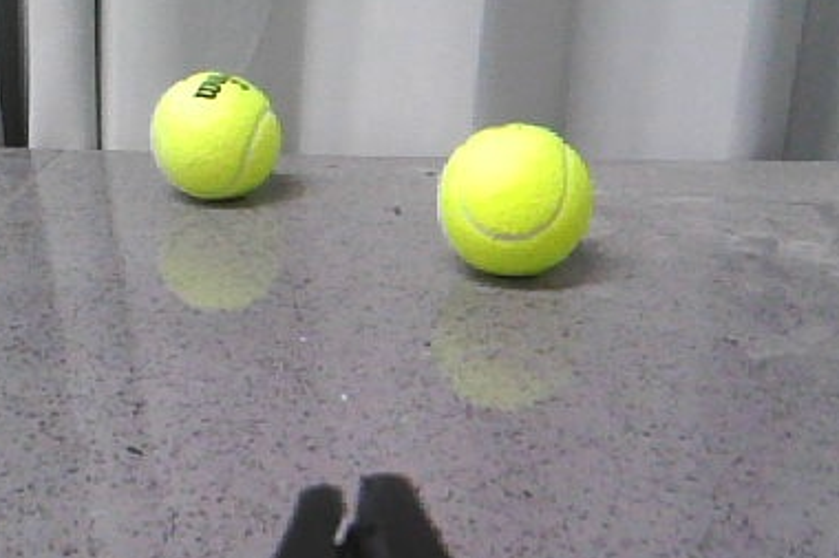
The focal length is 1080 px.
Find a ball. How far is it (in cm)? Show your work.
Position in the image: (513, 199)
Endpoints: (438, 200), (595, 200)
Size in the image = 595 - 438 = 157 px
Physical size: about 6.7 cm
Depth = focal length * physical size / size in the image = 1080 * 6.7 / 157 = 46.1 cm
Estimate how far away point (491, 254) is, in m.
0.467
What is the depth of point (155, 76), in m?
0.664
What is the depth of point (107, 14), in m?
0.656
